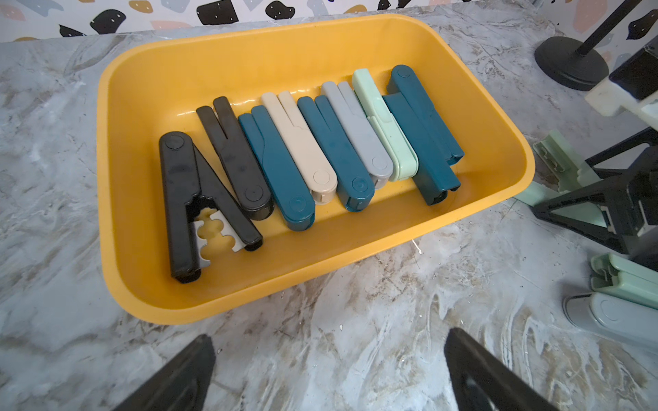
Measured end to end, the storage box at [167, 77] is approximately 14 inches.
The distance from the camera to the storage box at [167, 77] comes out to 9 inches.
